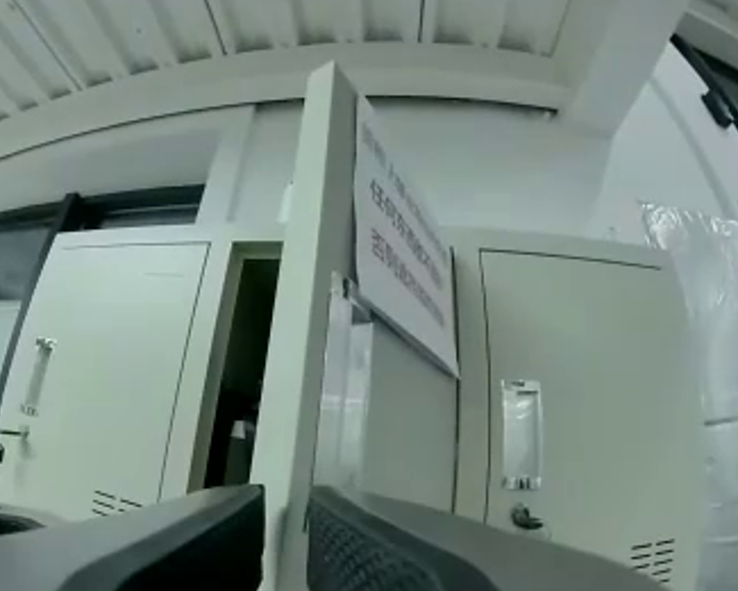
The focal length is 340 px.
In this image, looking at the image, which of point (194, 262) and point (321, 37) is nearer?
point (194, 262)

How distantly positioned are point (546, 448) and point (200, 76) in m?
1.498

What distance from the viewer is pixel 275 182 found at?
1.032 meters

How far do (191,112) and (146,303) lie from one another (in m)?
1.165

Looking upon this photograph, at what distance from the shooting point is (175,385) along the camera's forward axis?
1.046ft

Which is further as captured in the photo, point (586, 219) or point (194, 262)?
point (586, 219)

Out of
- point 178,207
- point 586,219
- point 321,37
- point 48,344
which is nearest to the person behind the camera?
point 48,344

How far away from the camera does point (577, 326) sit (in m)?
0.368

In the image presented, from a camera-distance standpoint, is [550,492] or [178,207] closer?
[550,492]

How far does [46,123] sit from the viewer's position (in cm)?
109.9

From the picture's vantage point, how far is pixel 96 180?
51.08 inches

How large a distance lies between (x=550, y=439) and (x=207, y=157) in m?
1.447

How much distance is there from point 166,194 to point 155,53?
0.623m

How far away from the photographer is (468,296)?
0.375 m

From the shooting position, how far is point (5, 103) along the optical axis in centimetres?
102.3

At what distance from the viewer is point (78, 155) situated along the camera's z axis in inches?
45.57

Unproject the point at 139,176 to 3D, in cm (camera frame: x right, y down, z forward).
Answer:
(-101.5, -57.5, 131.1)

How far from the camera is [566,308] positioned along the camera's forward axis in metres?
0.376

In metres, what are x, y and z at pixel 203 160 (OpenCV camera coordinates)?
(-0.663, -0.580, 1.276)

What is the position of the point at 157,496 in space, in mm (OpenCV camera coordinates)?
(-206, 205, 268)

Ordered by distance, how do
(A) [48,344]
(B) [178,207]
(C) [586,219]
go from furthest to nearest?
1. (B) [178,207]
2. (C) [586,219]
3. (A) [48,344]

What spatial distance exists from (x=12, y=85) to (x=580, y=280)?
220.6cm

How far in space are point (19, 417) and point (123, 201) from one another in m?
1.485
